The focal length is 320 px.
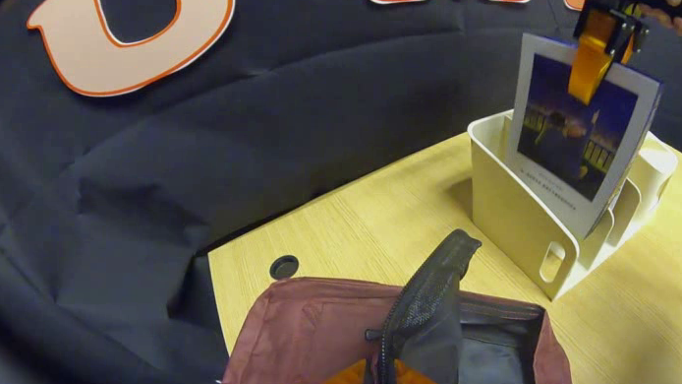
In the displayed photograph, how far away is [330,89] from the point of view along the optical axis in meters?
0.478

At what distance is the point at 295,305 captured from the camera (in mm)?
368

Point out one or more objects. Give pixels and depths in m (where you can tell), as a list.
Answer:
- book (580, 135)
- bag (305, 342): 0.329 m
- desk (658, 342)
- shelf (521, 204): 0.360 m

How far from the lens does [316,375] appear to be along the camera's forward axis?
29.1cm

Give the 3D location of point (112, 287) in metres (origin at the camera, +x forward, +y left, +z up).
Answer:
(0.419, 0.405, -0.163)

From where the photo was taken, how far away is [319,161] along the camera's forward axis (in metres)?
0.588

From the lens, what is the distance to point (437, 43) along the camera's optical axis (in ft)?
1.575

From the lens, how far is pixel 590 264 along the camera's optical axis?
1.148 ft

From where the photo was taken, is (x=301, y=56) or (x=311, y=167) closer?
(x=301, y=56)

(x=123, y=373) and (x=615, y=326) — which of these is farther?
(x=123, y=373)

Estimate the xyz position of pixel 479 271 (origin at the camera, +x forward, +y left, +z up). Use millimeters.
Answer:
(429, -210, -132)

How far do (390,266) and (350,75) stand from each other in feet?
1.158

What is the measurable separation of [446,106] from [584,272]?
1.455 feet

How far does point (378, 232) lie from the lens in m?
0.551

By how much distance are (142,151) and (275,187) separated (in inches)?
10.27

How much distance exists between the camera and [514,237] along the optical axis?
0.405m

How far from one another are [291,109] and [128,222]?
1.209 ft

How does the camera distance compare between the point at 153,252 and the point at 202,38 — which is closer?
the point at 202,38
